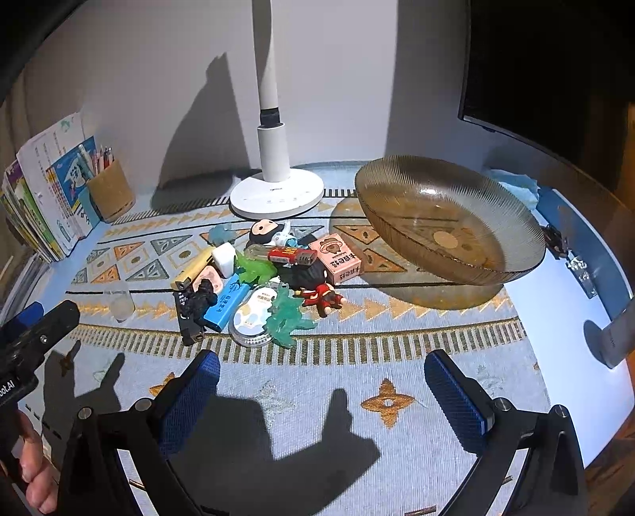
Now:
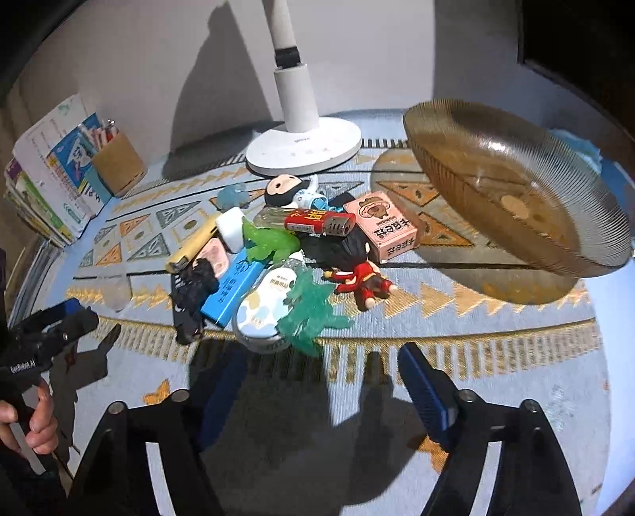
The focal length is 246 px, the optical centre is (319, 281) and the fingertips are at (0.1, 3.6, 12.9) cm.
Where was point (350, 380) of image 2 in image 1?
[316, 362]
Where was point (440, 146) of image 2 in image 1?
[386, 195]
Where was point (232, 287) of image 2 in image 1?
[228, 301]
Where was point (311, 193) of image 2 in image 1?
[285, 234]
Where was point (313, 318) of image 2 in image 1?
[290, 319]
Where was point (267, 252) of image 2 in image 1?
[254, 276]
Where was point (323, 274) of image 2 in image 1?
[294, 292]
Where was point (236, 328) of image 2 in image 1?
[232, 329]
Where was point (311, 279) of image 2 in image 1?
[287, 294]
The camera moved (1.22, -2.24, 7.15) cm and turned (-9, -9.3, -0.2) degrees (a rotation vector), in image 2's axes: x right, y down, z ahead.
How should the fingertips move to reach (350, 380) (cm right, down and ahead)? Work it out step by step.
In image 1: (316, 362)
Lens distortion: small
Without the rotation = (316, 362) rotated by (9, 9.3, 0.2) degrees = (355, 322)
Parallax in y = 322 - 380 = -58 px
Pixels from centre = 322 - 281 = 41 px
Depth = (focal length · move down - pixels from centre · move ahead) / parallax = (246 · (-2.24) - 41 · 7.15) / (-58) = (-551.04 - 293.15) / (-58) = -844.19 / (-58) = 14.6 cm
Right of the camera ≈ 1.9 cm
Down from the camera ≈ 6.3 cm
Offset = (right, down, depth) - fingertips = (1.9, 6.3, 14.6) - (0.1, 3.6, 12.9) = (1.8, 2.7, 1.7) cm
Between the fingers? no
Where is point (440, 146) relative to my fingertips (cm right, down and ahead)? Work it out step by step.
In image 1: (386, 195)
Lens distortion: too large to triangulate
Estimated depth ≈ 22.7 cm
Right of the camera ≈ 14.0 cm
Down from the camera ≈ -15.7 cm
Offset = (right, down, depth) - fingertips = (14.0, -15.7, 22.7) - (0.1, 3.6, 12.9) = (13.9, -19.3, 9.8) cm
Between the fingers? no
